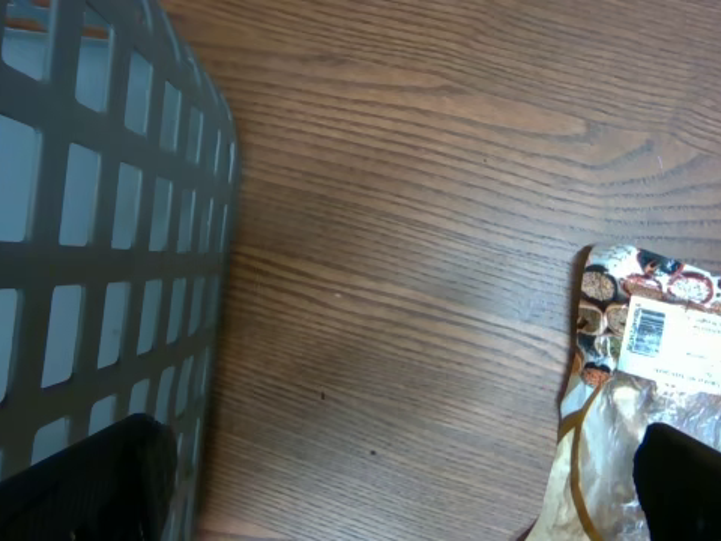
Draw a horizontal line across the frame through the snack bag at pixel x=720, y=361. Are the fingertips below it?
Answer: yes
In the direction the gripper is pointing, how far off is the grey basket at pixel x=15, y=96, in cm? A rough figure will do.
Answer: 4
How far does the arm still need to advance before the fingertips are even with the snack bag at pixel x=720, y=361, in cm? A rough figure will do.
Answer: 13
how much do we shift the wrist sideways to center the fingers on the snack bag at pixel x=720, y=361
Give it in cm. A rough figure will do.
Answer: right: 16
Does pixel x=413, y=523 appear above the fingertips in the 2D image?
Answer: no
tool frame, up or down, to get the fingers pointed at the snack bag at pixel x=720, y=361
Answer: down
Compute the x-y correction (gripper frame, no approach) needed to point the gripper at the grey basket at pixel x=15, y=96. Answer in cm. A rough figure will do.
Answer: left: 8, then up: 6
